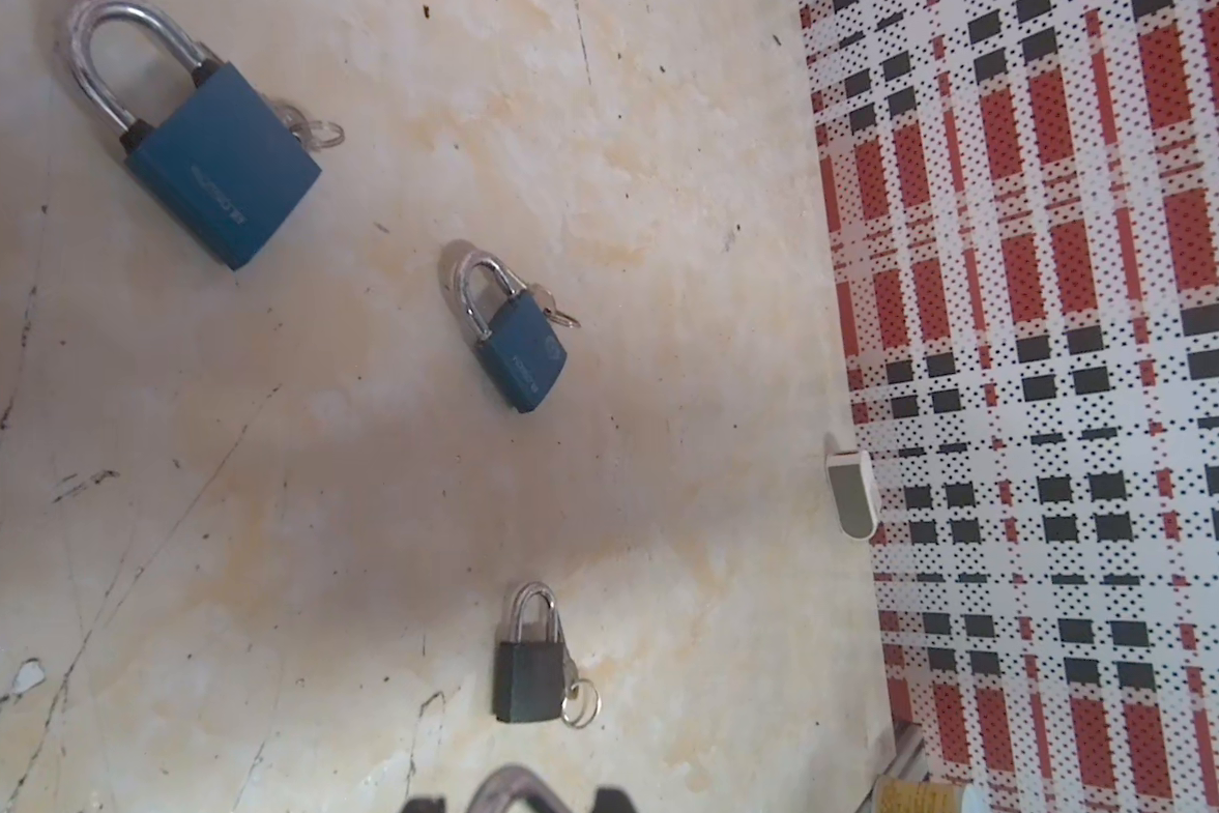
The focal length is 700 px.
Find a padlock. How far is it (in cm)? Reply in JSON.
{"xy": [221, 165], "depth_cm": 20.1}
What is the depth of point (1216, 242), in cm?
50.6
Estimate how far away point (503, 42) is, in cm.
32.4
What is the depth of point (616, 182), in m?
0.381
